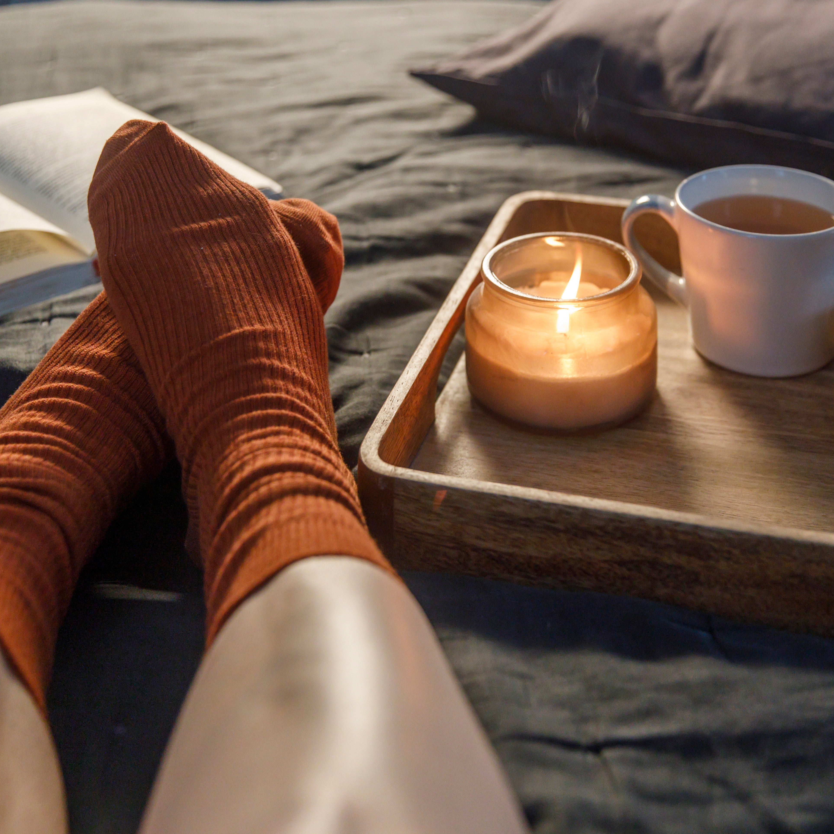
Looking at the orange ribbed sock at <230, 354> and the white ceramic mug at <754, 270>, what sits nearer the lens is the orange ribbed sock.
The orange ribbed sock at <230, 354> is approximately 9 cm in width.
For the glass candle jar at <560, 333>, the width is 10 cm.
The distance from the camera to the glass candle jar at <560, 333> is 62 cm.
